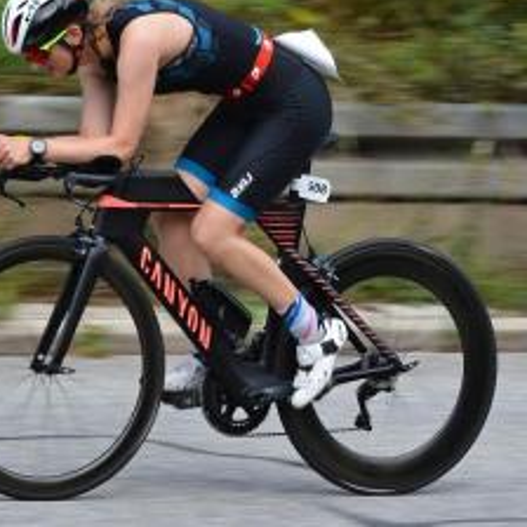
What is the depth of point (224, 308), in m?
12.91
